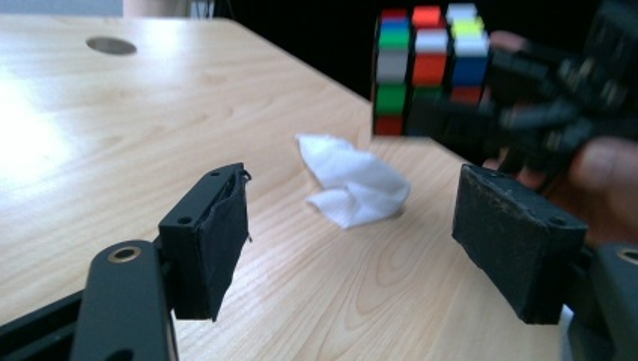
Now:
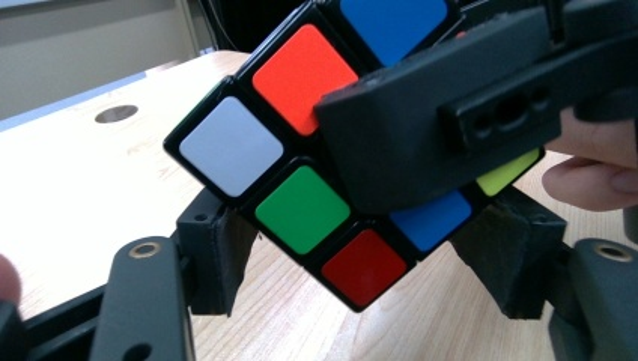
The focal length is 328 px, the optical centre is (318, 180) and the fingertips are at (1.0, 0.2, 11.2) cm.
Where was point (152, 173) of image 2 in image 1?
[146, 129]
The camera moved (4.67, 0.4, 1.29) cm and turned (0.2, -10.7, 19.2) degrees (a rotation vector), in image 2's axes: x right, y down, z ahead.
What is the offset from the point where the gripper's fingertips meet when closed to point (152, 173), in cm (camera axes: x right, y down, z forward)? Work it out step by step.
In image 1: (146, 129)
Lens distortion: small
Without the rotation = (146, 129) rotated by (-0.2, 10.7, -19.2) degrees = (211, 179)
Disparity in x = 211 - 152 = 59 px
Pixels from centre = 211 - 318 = -107 px
Depth = (focal length × move right - pixels from centre × move ahead) / disparity = (328 × 4.67 - (-107) × 1.29) / 59 = (1531.76 - (-138.03)) / 59 = 1669.79 / 59 = 28.3 cm
Right of the camera = (x - centre x) × depth / focal length = (152 - 318) × 28.3 / 328 = -14.3 cm
Down from the camera = (y - centre y) × depth / focal length = (173 - 180) × 28.3 / 328 = -0.6 cm
From the fingertips = (right, down, depth) - fingertips = (-14.3, -0.6, 28.3) - (1.0, 0.2, 11.2) = (-15.3, -0.8, 17.1) cm
Between the fingers? no
